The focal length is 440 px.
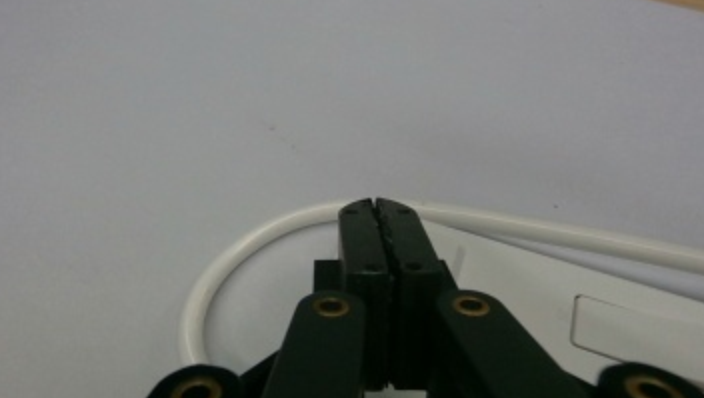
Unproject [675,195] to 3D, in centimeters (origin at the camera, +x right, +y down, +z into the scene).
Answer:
(11.4, -0.1, 15.7)

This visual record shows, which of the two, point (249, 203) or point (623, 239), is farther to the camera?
point (249, 203)

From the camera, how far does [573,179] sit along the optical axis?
0.163m

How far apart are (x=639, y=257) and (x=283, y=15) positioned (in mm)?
202

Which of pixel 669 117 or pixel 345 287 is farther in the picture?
pixel 669 117

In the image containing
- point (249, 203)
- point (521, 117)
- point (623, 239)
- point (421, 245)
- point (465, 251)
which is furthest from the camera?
point (521, 117)

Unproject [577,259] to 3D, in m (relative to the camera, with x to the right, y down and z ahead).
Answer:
(0.073, 0.019, 0.143)

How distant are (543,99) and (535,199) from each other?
5.6cm

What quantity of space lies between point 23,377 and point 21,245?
0.052m

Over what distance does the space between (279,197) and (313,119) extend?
4.4 cm

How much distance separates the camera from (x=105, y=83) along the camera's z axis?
0.692 ft

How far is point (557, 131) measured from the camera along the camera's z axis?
0.584 ft

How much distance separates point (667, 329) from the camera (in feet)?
0.339

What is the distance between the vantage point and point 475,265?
11.5 centimetres

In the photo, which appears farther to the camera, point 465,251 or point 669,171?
point 669,171

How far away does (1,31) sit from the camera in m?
0.246

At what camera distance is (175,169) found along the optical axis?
17.4 cm

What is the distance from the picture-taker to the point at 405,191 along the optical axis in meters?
0.162

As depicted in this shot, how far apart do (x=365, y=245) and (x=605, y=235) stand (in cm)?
9.3

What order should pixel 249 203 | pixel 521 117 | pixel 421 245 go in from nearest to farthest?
pixel 421 245 < pixel 249 203 < pixel 521 117

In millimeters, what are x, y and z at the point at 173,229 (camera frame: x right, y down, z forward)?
(-65, 11, 156)

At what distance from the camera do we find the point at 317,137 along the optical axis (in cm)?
18.2

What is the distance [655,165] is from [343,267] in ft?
0.472
